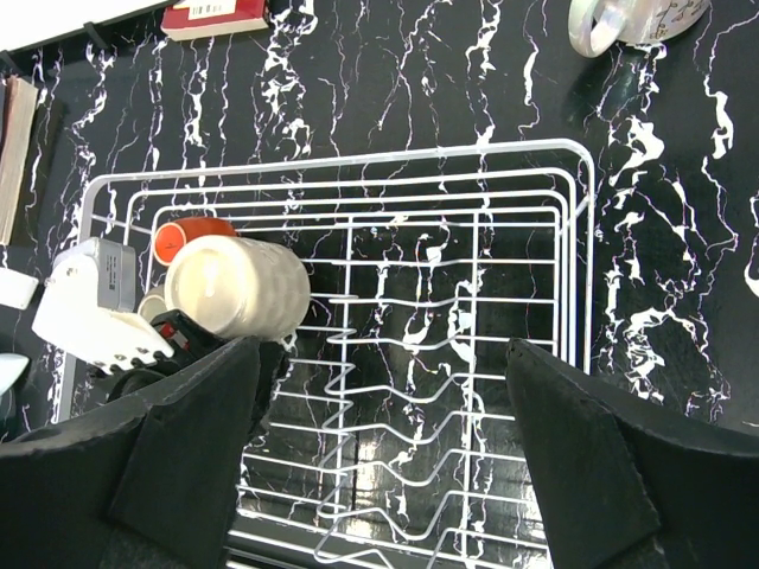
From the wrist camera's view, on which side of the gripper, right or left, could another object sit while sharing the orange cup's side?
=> Left
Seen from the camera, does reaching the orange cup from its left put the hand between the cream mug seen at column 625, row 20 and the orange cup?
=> No
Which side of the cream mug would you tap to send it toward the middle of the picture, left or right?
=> Right
